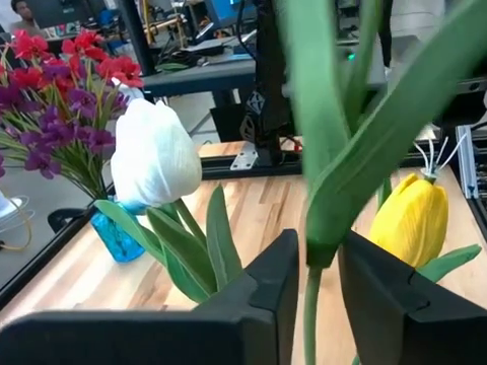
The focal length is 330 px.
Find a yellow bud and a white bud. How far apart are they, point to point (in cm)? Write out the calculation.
Yellow bud: pixel (411, 220), depth ≈ 14.3 cm
White bud: pixel (154, 152), depth ≈ 14.1 cm
Difference in the image plane ≈ 11.5 cm
Depth difference = 14.3 - 14.1 = 0.2 cm
Straight-line distance = sqrt(difference in the image plane^2 + depth difference^2) = sqrt(11.5^2 + 0.2^2) = 11.5 cm
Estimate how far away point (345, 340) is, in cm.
37.6
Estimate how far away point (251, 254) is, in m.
0.517
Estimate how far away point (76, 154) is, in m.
0.422
